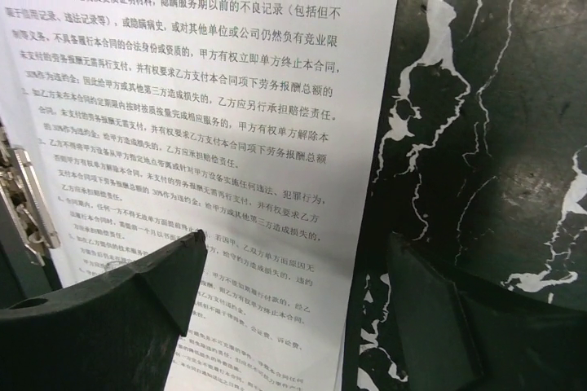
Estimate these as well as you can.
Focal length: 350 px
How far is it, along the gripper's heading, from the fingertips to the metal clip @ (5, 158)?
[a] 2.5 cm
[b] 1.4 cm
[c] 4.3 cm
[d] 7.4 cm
[d] 7.4 cm
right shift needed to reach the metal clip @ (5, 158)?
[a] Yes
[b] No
[b] No
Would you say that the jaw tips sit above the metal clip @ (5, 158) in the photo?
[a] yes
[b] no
[b] no
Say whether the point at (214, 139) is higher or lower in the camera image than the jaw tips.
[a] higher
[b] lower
[a] higher
